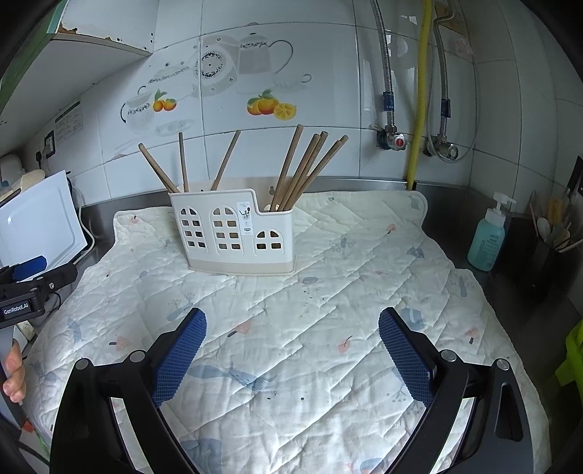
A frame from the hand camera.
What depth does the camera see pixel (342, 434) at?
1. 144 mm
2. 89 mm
1
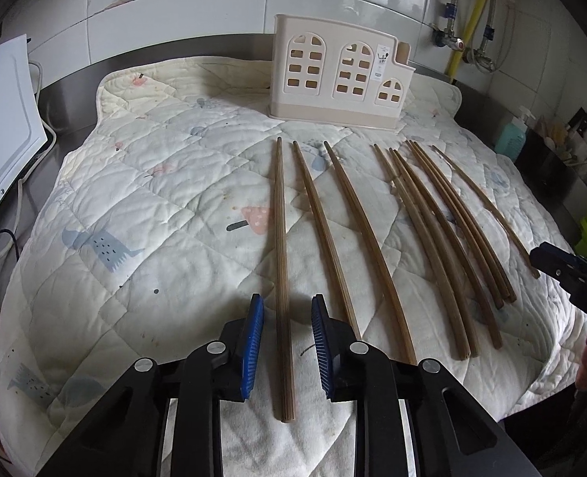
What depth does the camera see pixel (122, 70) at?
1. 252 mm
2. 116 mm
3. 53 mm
1
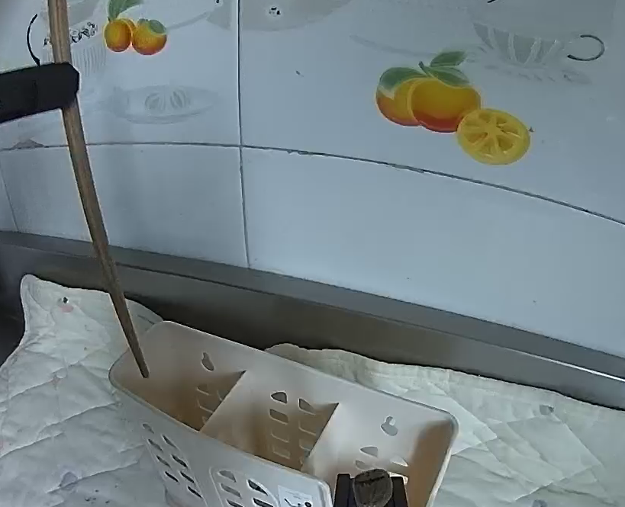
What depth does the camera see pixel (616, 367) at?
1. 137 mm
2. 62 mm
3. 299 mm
3
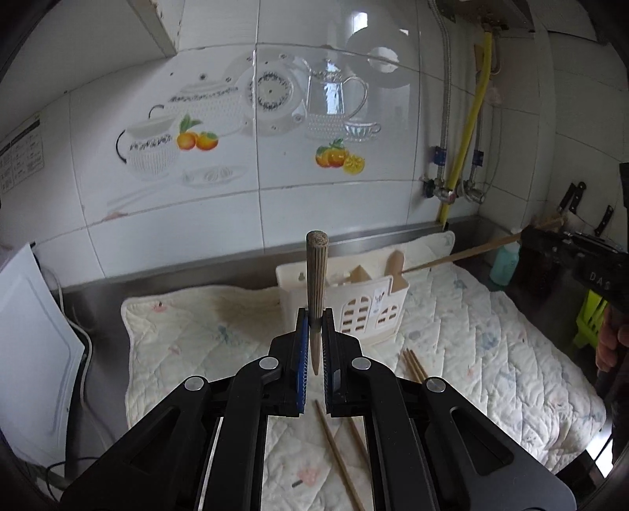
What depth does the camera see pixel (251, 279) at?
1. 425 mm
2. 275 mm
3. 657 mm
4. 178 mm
1
